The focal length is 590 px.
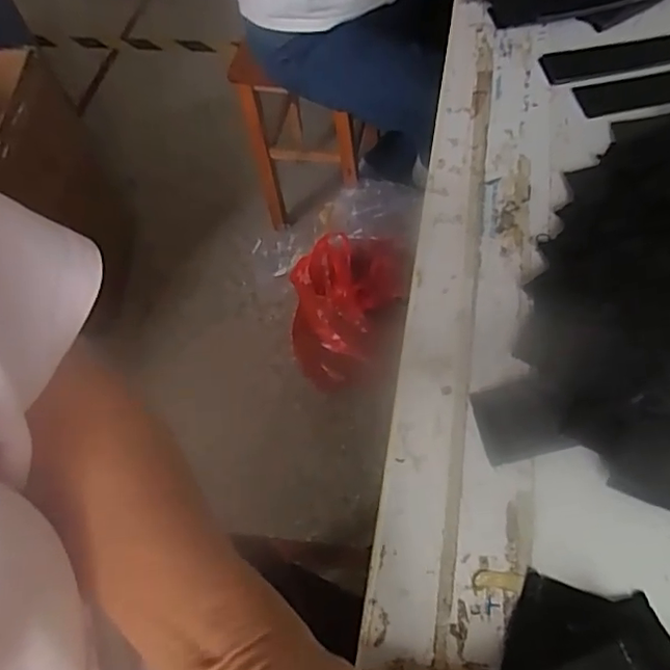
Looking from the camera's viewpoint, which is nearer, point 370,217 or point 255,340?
point 370,217

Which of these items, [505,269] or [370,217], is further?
[370,217]

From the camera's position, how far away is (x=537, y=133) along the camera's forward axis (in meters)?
0.56

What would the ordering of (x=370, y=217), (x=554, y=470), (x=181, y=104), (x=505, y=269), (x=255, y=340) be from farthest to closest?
1. (x=181, y=104)
2. (x=255, y=340)
3. (x=370, y=217)
4. (x=505, y=269)
5. (x=554, y=470)

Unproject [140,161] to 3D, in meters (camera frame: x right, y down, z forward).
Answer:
(-0.573, -0.516, 1.818)

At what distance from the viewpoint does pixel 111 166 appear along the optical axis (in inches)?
71.77

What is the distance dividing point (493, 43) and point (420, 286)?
13.74 inches

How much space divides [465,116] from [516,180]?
10.3 centimetres

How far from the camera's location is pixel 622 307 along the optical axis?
401mm

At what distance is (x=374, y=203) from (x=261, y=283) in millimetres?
359

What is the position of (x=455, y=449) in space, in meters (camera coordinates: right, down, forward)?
(0.084, 0.079, 0.400)

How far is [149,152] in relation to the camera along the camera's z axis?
1832 millimetres

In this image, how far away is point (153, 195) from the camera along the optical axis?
177.6 cm

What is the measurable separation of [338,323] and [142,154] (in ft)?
3.49

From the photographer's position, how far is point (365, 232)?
126.0 cm

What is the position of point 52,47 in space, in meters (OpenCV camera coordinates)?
(-1.026, -1.052, 2.271)

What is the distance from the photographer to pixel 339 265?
3.575 ft

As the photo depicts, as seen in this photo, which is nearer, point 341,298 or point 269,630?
point 269,630

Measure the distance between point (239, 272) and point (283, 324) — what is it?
0.659ft

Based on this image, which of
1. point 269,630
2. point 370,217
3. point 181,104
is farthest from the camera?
point 181,104

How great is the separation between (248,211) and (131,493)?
4.499ft

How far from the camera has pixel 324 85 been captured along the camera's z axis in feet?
3.46

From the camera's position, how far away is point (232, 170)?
1.68 metres
